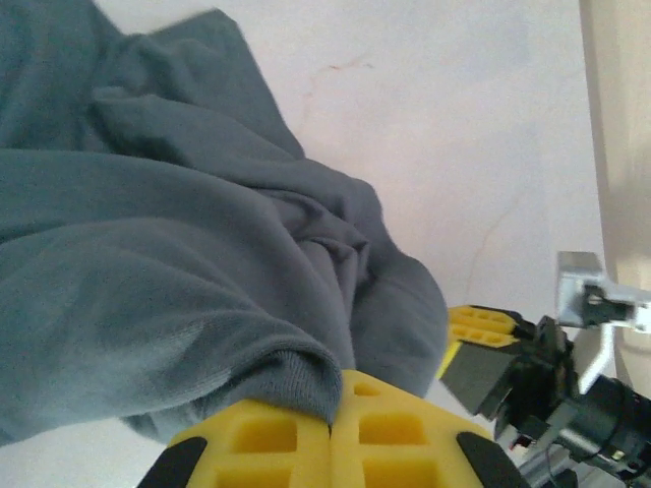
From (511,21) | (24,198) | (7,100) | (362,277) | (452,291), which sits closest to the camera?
(24,198)

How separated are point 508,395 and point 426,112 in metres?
0.284

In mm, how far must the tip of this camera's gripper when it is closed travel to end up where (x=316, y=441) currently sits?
32

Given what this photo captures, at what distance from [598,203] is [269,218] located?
57.8 centimetres

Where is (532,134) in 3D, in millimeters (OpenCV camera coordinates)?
(267, -140, 513)

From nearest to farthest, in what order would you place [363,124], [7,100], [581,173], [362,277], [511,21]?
[7,100] < [362,277] < [363,124] < [511,21] < [581,173]

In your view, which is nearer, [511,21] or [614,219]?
[511,21]

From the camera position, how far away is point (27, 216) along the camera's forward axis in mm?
190

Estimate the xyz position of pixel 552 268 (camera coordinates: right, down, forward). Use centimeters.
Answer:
(30.4, 3.4, 53.3)

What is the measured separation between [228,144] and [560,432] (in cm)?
29.2

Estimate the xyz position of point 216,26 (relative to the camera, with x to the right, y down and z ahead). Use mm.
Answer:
(-84, -166, 304)

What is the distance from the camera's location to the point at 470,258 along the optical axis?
17.74 inches

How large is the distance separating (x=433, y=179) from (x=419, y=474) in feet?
1.280

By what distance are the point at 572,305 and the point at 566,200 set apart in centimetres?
37.2

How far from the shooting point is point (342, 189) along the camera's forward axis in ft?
1.051

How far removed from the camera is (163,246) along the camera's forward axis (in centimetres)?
17.1

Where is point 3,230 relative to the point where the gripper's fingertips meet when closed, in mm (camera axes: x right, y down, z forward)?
(-150, -41, 89)

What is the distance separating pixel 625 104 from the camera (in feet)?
1.981

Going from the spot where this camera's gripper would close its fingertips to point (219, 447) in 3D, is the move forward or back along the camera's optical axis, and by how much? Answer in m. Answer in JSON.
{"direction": "back", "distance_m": 0.033}

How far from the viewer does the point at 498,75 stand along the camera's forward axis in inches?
18.94

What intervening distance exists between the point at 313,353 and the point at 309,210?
0.719 ft

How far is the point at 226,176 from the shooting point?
10.61 inches

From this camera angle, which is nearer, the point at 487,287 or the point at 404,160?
the point at 404,160

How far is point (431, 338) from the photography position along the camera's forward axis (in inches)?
10.72

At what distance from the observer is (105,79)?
25.9 centimetres

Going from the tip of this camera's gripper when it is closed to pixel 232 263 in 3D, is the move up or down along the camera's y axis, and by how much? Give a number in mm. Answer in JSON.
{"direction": "up", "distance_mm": 24}

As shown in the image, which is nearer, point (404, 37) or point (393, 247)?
point (393, 247)
